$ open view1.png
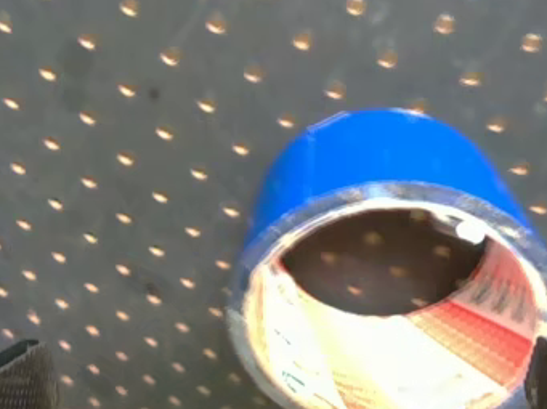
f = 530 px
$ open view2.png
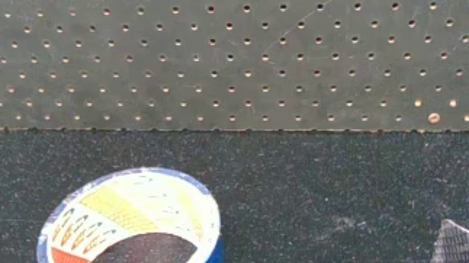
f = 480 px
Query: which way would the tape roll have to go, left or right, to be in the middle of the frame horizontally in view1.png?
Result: Left
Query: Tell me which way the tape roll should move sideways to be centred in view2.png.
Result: Right
